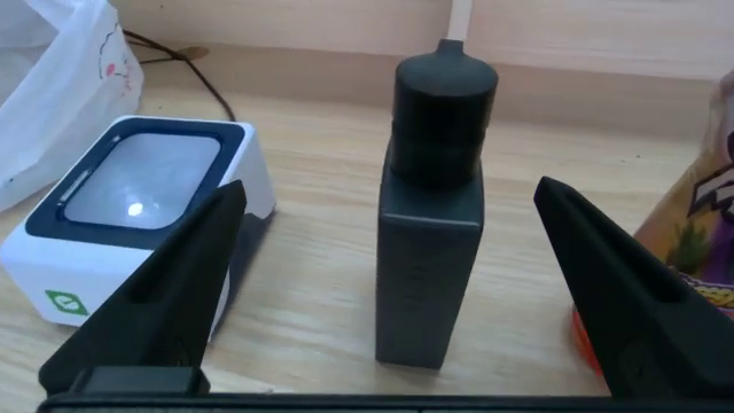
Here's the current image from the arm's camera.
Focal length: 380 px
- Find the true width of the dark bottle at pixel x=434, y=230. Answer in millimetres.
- 34 mm
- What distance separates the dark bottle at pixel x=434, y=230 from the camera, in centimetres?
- 12.3 cm
